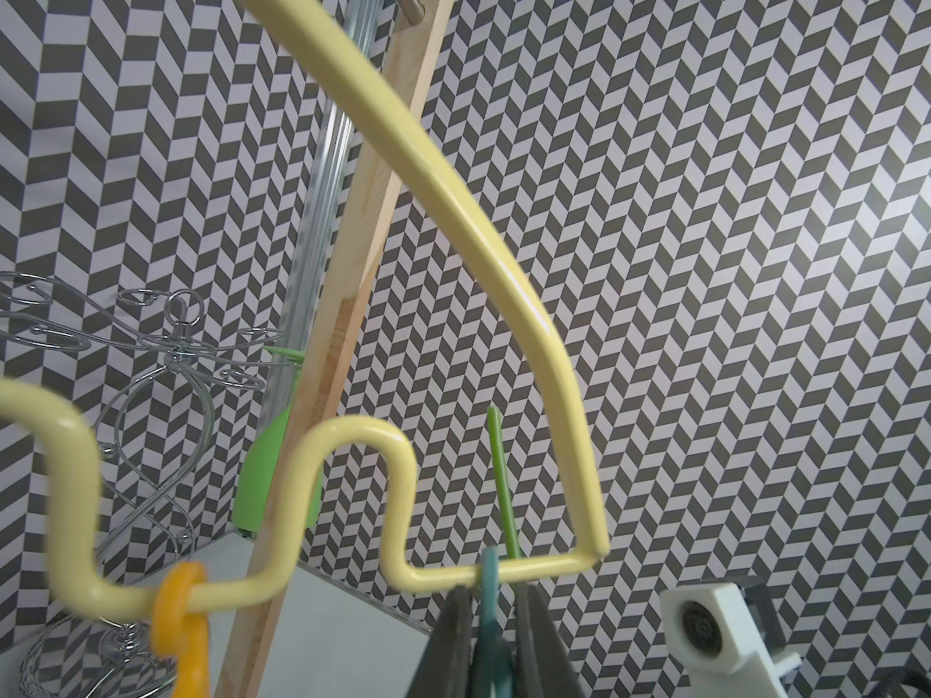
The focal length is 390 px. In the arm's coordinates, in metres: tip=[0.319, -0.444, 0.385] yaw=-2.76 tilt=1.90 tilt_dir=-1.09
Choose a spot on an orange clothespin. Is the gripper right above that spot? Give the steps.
Orange clothespin: at (178, 623)
Spot straight below the gripper: (473, 594)
Gap right in the picture ~ -0.057 m
Gap up in the picture ~ -0.019 m
Picture right, in the arm's axes = (cos(yaw), sin(yaw)) = (cos(-2.76), sin(-2.76)) = (-0.928, -0.372)
Picture up, in the arm's axes = (-sin(yaw), cos(yaw)) = (0.372, -0.928)
Move = gap right * picture right + gap up * picture up = -0.057 * (-0.928, -0.372) + (-0.019) * (0.372, -0.928) = (0.046, 0.039) m
Target = tip + move = (0.319, -0.444) + (0.046, 0.039) = (0.365, -0.405) m
Distance to move = sqrt(0.046**2 + 0.039**2) = 0.060 m
Lined up (within 0.02 m)? 0.060 >= 0.02, so no
